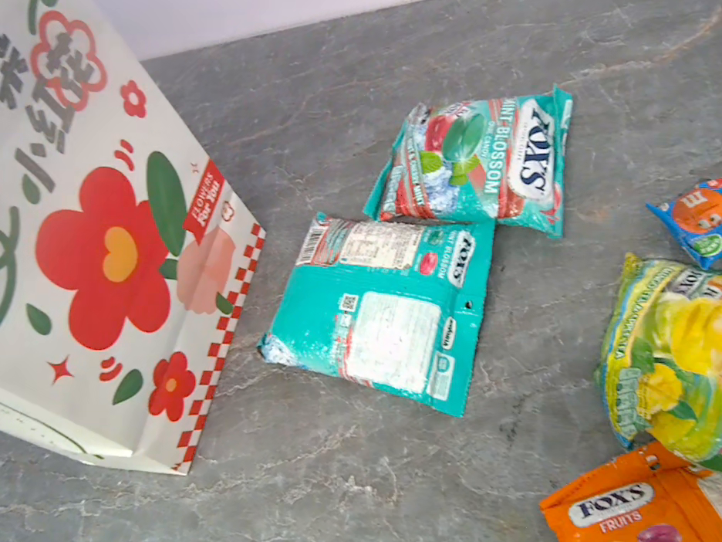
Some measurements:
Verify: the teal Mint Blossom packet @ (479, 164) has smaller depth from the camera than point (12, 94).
No
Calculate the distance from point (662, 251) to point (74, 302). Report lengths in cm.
37.0 centimetres
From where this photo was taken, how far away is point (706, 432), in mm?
238 millimetres
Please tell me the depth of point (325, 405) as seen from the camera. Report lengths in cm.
37.5 centimetres
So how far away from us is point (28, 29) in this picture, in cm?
28.7 centimetres
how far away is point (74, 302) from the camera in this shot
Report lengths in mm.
304 millimetres
